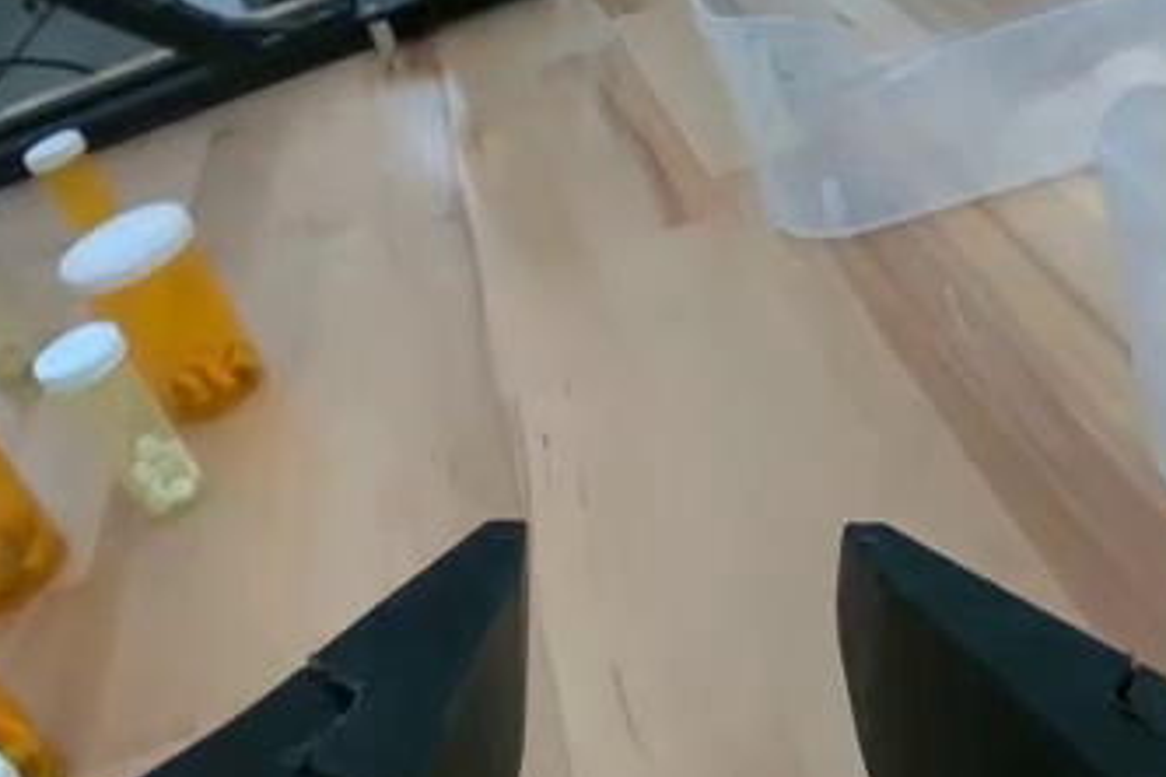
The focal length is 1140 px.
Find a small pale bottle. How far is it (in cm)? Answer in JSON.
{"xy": [82, 369], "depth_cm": 32.7}
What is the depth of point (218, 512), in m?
0.355
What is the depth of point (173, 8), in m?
0.667
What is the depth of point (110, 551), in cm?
35.7
